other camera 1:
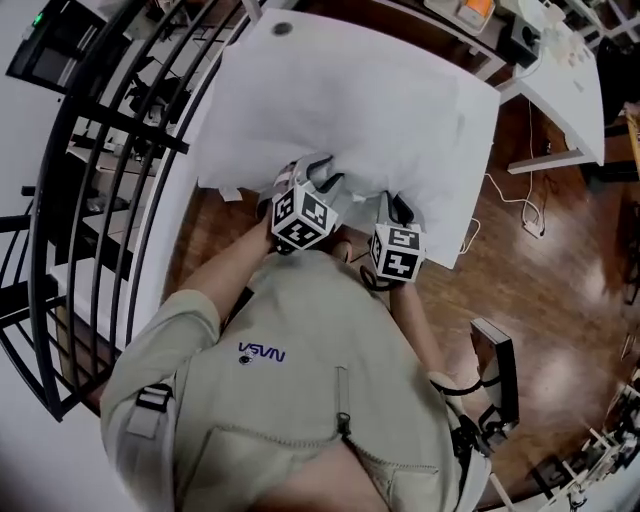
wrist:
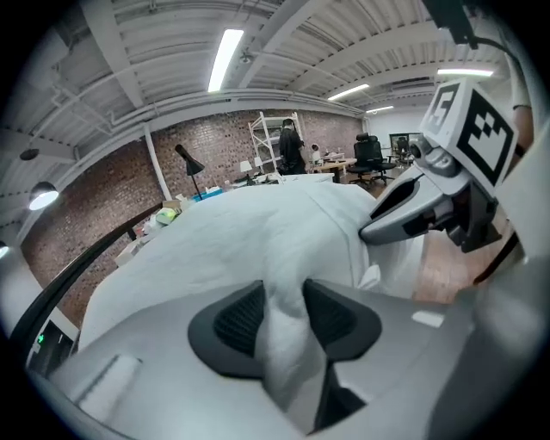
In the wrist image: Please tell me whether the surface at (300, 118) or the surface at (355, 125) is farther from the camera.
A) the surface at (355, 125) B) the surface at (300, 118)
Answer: A) the surface at (355, 125)
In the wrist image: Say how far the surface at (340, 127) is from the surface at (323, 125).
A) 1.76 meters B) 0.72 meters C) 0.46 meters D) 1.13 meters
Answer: D) 1.13 meters
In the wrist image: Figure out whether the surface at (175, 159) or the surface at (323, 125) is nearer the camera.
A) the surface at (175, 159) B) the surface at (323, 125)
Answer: A) the surface at (175, 159)
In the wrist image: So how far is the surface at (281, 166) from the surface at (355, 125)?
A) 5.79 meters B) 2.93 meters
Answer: A) 5.79 meters
